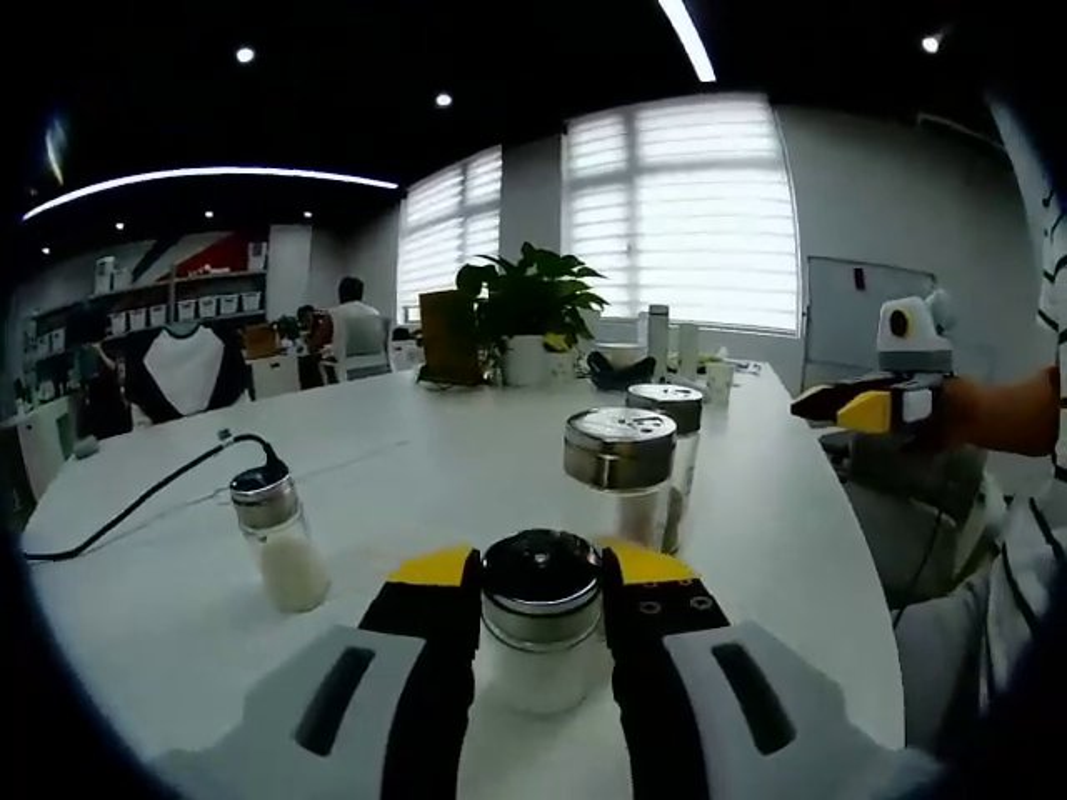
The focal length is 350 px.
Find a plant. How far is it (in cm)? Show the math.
Position in the image: (539, 295)
Endpoints: (476, 304), (590, 289)
Apparent size = sqrt((590 - 476)**2 + (304 - 289)**2) = 115 px
Actual size ~ 28.6 cm
Depth = focal length * actual size / apparent size = 350 * 28.6 / 115 = 87.0 cm
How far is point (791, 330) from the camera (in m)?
1.758
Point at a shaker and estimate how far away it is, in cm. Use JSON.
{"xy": [272, 524], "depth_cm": 14.0}
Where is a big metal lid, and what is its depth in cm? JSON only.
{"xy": [676, 400], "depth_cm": 20.7}
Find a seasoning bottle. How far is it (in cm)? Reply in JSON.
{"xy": [617, 449], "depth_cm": 13.9}
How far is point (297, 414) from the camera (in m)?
0.597
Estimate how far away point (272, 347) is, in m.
2.103
